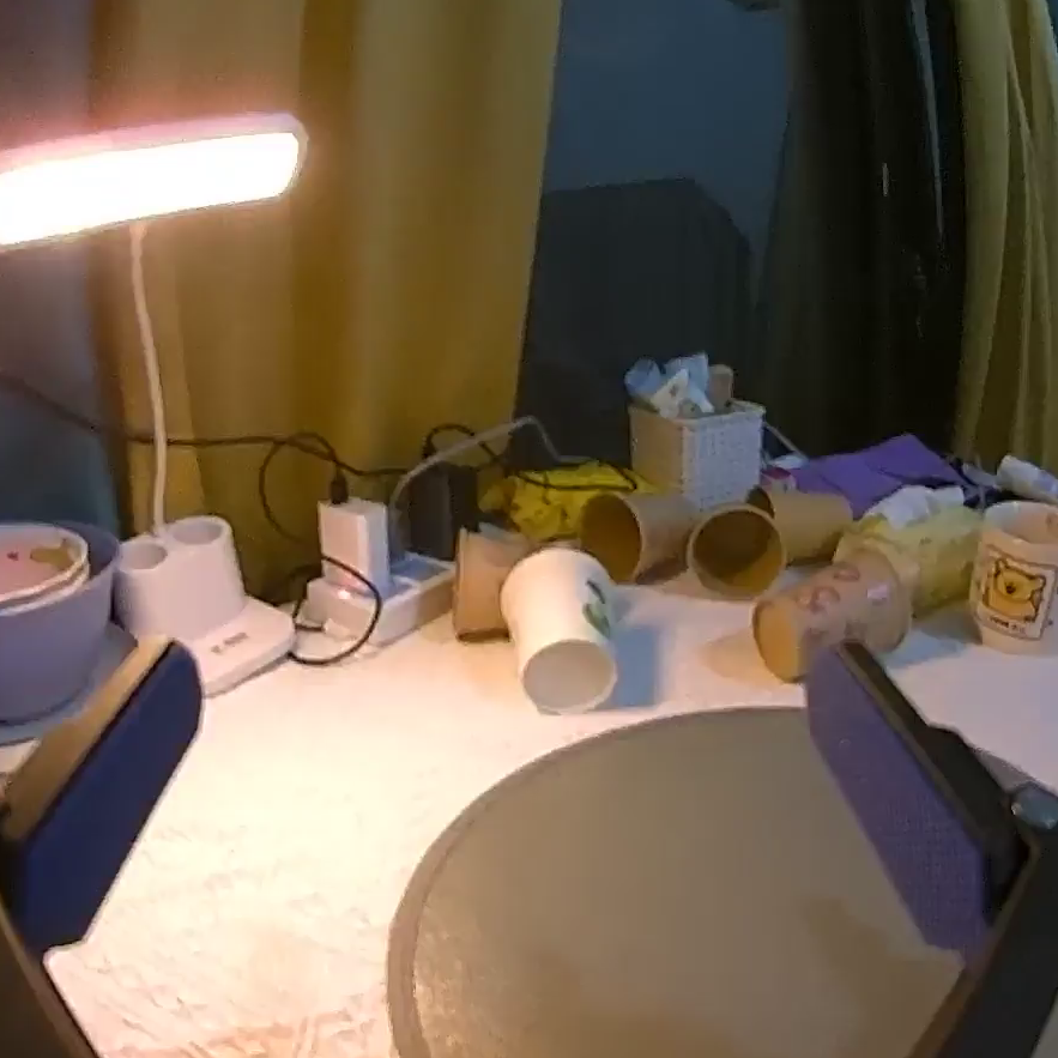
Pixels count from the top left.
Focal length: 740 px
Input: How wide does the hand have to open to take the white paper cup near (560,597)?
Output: 2 inches
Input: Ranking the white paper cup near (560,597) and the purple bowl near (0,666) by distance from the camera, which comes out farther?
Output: The white paper cup
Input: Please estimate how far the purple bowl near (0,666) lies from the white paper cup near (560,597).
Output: 12 inches
